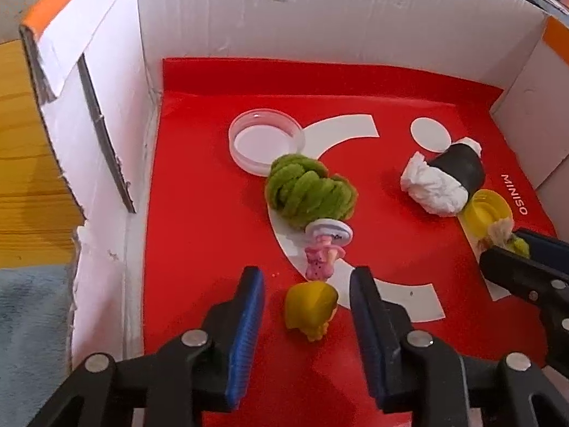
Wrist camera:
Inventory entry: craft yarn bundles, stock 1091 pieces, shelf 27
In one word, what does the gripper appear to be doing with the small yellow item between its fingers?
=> Grasping
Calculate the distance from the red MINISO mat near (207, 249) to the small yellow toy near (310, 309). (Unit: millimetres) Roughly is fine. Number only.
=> 56
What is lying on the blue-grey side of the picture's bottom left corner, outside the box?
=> A piece of fabric
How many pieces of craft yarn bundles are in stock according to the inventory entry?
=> 1091 pieces
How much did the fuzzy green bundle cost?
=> Can't tell from the photo
